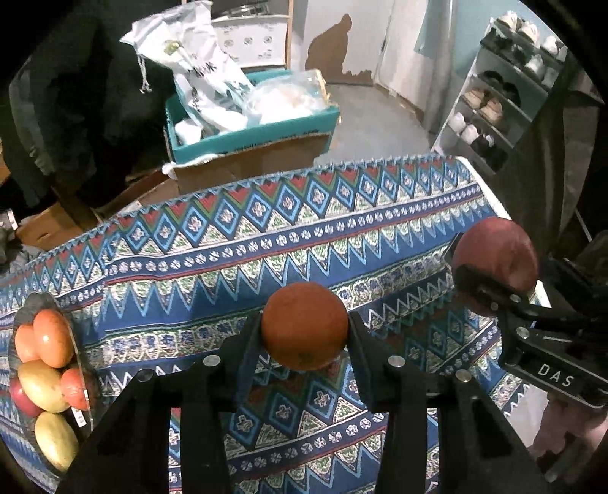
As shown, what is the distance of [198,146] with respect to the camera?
34.2 centimetres

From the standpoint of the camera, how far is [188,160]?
35.6cm

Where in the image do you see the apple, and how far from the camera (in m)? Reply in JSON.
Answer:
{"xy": [496, 258], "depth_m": 0.105}

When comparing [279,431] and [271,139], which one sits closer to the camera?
[279,431]

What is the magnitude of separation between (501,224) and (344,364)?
0.179m

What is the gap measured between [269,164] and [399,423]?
487 millimetres

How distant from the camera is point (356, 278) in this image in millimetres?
245

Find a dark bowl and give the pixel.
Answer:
[40, 300]

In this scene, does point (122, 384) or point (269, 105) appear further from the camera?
point (269, 105)

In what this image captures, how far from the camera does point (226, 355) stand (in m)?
0.080

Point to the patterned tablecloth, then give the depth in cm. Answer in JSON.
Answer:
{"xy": [266, 243], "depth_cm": 24.5}

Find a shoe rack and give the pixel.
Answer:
[505, 106]

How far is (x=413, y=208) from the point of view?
0.970ft

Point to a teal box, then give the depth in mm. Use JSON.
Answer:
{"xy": [258, 129], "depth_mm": 374}

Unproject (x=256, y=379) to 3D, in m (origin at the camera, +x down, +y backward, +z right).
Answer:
(0.109, -0.183, -0.040)

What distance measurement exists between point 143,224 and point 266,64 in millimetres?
582

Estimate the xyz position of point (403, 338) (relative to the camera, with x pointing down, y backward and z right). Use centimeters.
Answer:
(8.7, -21.9, 10.7)

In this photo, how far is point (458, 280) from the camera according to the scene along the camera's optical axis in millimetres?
118

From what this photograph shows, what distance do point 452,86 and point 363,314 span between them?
4.734 ft

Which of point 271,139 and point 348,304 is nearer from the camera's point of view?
point 348,304

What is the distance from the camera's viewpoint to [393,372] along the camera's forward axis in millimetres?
69

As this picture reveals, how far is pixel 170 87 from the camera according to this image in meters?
0.364
